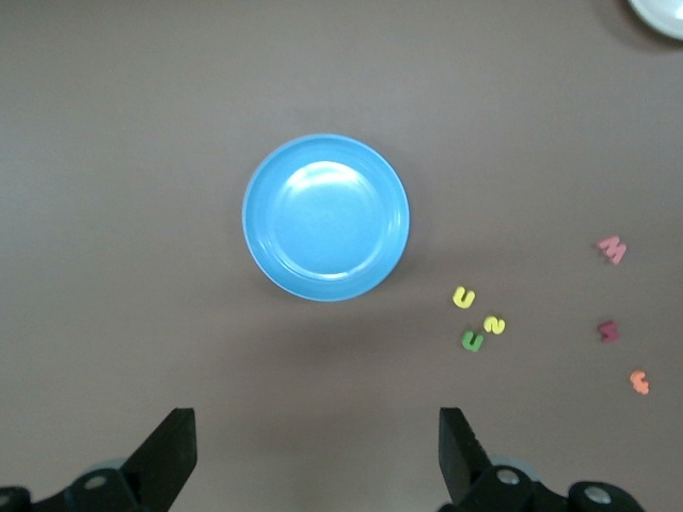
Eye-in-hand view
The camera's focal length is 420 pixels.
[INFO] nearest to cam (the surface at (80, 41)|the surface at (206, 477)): surface at (80, 41)
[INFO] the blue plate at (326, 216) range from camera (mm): 511
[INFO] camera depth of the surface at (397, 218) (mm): 499
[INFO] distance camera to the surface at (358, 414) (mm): 563
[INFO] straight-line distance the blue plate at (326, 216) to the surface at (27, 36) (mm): 405
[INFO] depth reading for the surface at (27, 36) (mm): 480
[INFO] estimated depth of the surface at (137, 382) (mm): 555
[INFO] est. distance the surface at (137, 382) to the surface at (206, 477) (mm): 167
